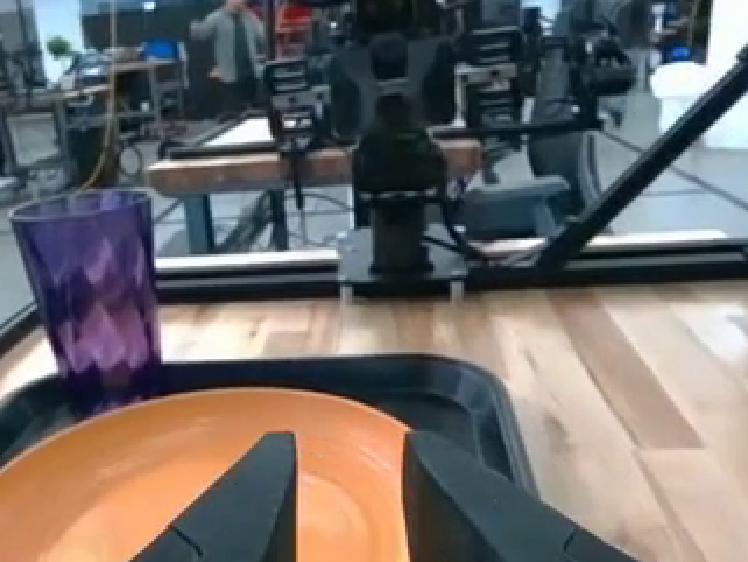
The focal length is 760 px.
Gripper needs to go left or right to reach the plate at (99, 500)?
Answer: From what I can see, left.
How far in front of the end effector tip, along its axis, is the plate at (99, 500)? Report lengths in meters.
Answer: Around 0.284 m to go.
